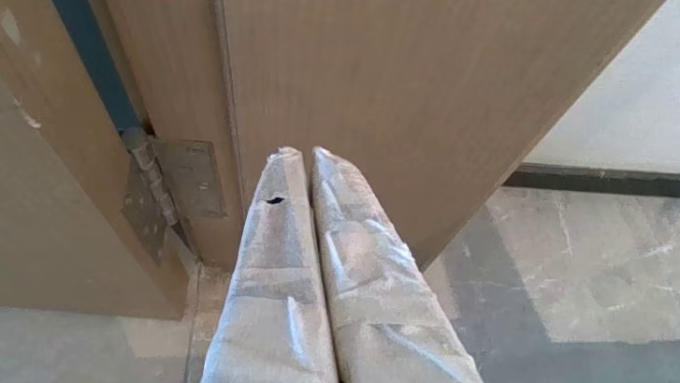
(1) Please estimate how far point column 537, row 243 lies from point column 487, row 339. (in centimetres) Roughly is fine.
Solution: 14 centimetres
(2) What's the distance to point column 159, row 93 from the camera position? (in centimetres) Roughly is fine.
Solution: 36 centimetres
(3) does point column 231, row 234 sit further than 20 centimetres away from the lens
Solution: Yes
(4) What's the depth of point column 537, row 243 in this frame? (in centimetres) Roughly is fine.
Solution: 79 centimetres
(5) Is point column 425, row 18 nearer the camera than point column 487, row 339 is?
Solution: Yes
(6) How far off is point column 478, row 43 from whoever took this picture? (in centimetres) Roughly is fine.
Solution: 30 centimetres
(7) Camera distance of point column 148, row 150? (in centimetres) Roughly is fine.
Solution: 41 centimetres
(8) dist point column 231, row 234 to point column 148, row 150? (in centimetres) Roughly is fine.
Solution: 18 centimetres
